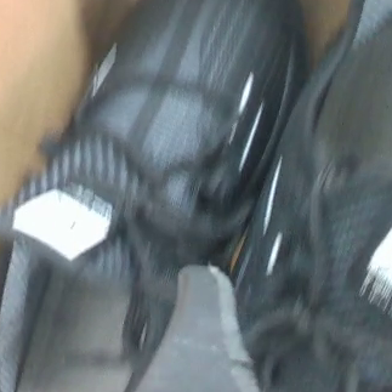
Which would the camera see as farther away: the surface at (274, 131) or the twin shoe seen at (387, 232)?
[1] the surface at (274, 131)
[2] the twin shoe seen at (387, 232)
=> [1] the surface at (274, 131)
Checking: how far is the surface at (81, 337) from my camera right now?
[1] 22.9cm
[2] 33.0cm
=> [2] 33.0cm
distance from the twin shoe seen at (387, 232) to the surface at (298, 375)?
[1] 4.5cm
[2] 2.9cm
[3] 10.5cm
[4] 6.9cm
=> [4] 6.9cm
